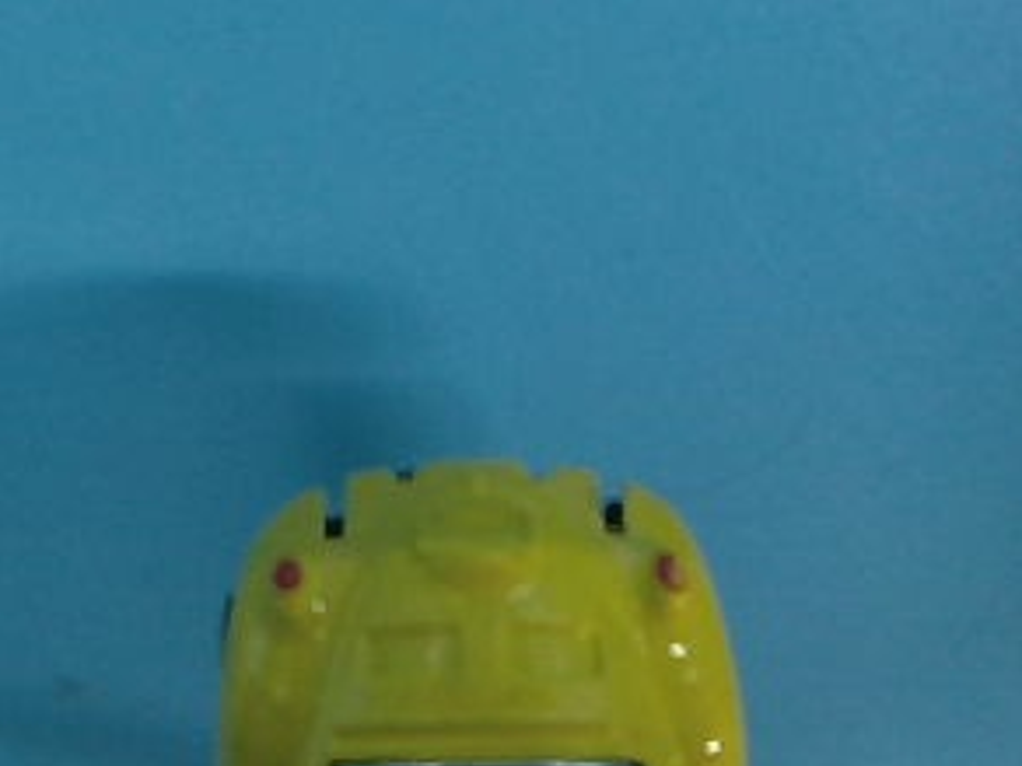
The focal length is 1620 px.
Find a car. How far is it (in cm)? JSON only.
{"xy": [481, 760], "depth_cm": 12.2}
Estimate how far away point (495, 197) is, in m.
0.18
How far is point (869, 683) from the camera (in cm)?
19.8
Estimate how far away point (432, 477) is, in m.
0.15
